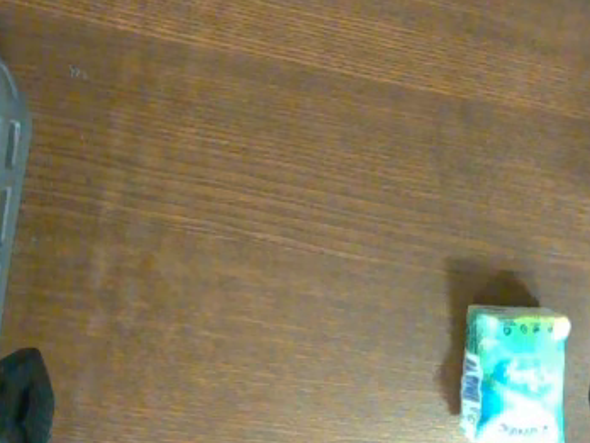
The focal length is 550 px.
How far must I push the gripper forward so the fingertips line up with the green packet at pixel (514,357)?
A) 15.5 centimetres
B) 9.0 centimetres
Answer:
A)
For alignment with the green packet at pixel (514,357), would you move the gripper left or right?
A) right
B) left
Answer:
A)
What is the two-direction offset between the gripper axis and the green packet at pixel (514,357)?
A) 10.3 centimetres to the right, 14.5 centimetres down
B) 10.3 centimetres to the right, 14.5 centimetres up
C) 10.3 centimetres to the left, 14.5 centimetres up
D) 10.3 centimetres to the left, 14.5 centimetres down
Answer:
A)
